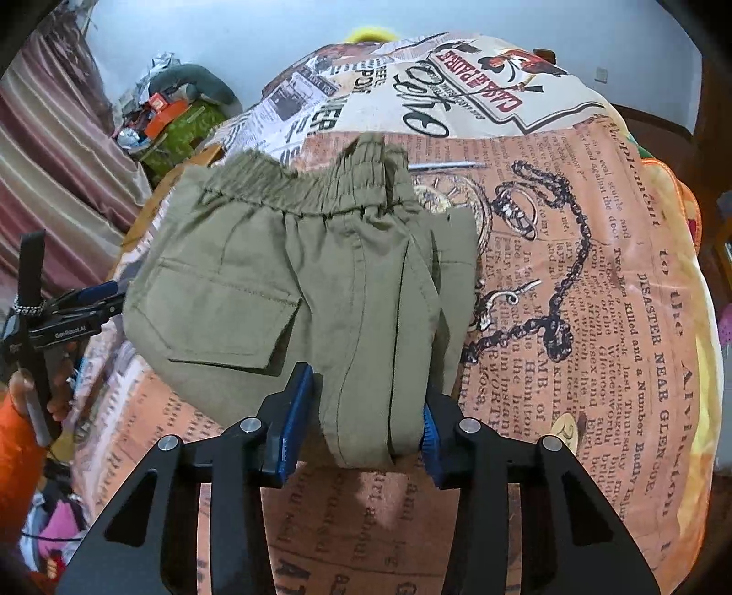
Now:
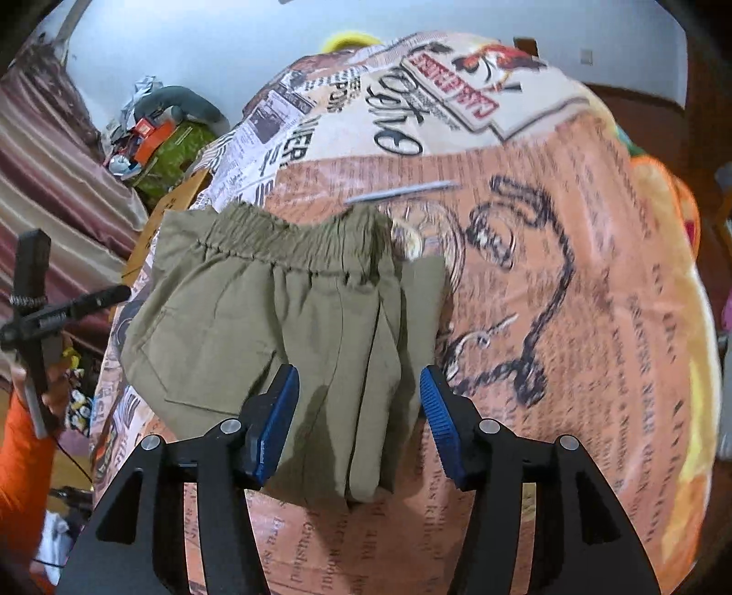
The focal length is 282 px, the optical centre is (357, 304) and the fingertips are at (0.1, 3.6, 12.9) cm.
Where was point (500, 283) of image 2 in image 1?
[524, 251]
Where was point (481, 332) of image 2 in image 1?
[509, 291]
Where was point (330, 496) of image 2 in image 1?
[369, 450]
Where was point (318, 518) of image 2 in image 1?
[352, 471]
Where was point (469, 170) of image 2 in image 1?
[493, 153]
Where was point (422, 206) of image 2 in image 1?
[451, 179]
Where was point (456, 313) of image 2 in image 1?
[485, 272]
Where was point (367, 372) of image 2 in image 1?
[398, 311]
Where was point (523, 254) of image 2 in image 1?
[544, 228]
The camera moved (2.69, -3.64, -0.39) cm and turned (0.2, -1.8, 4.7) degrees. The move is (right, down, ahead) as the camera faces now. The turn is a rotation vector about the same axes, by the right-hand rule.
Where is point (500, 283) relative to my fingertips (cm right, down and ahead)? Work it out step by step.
In image 1: (524, 251)
Lens distortion: too large to triangulate
Estimated depth ≈ 19.0 cm
Right of the camera ≈ 10.6 cm
Down from the camera ≈ -1.5 cm
Offset = (right, down, depth) - fingertips = (10.6, -1.5, 19.0) - (0.1, 3.6, 12.9) = (10.5, -5.1, 6.1) cm
Between the fingers? no
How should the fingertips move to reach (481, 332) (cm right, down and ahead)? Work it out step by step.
In image 1: (509, 291)
Lens distortion: too large to triangulate
Estimated depth ≈ 17.7 cm
Right of the camera ≈ 8.4 cm
Down from the camera ≈ 1.9 cm
Offset = (right, down, depth) - fingertips = (8.4, 1.9, 17.7) - (0.1, 3.6, 12.9) = (8.3, -1.7, 4.8) cm
Between the fingers? no
